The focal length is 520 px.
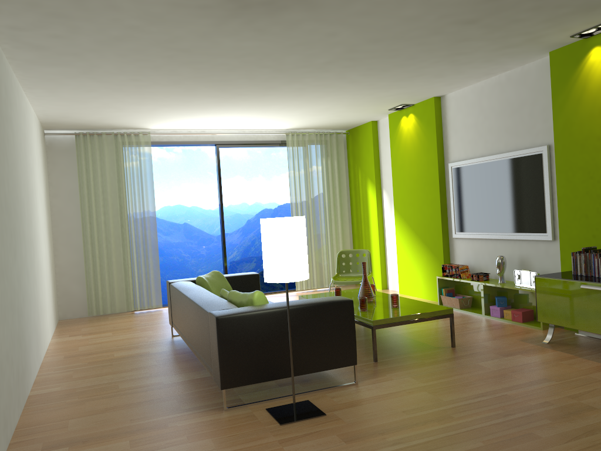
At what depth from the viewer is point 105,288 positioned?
7359 millimetres

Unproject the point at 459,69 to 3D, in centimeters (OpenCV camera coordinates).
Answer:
(164, -160, 535)

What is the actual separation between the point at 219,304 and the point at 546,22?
3.35 meters

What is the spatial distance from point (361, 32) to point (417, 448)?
117 inches

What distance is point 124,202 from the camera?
745 centimetres

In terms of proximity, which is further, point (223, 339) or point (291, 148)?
point (291, 148)

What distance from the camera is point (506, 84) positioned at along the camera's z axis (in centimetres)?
558

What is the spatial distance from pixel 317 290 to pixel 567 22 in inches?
216

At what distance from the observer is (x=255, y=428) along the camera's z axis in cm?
309

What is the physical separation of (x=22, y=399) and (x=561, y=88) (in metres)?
5.18

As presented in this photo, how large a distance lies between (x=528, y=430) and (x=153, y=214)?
5.99 metres

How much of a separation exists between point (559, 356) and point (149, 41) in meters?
4.02

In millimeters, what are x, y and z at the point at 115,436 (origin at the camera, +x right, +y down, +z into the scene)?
(-1108, 1262, 3113)

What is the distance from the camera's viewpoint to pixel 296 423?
10.3ft

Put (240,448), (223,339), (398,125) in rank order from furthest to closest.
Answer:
(398,125), (223,339), (240,448)

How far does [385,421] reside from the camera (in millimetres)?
3081

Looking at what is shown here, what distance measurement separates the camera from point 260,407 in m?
3.44

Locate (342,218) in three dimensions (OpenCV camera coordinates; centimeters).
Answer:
(70, -11, 874)

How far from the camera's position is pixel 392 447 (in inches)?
108

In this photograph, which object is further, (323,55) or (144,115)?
(144,115)

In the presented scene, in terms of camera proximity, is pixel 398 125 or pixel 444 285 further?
pixel 398 125

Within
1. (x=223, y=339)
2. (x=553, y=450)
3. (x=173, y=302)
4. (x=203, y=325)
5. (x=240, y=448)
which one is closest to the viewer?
(x=553, y=450)

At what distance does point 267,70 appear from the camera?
492cm
